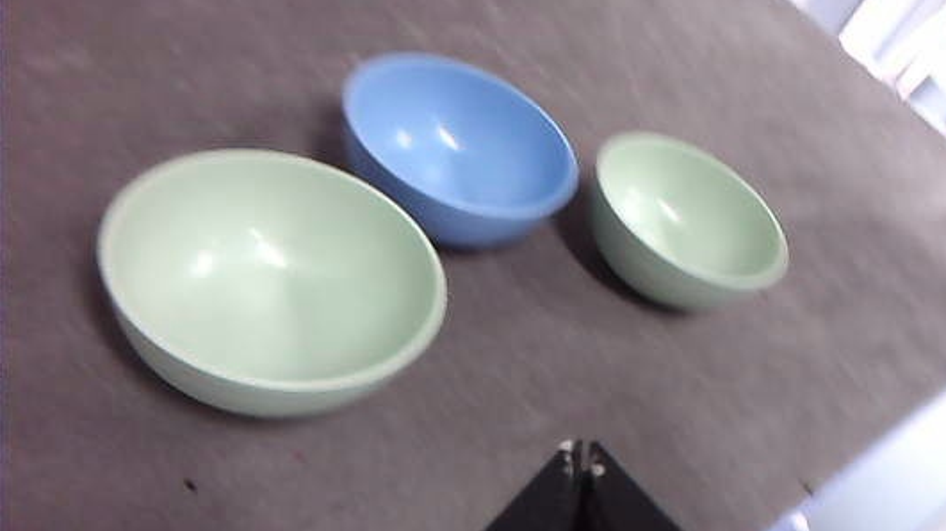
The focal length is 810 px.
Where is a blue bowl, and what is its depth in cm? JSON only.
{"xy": [451, 141], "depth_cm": 52.4}
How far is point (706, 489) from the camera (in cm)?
43.6
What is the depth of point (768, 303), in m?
0.585
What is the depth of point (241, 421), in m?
0.350
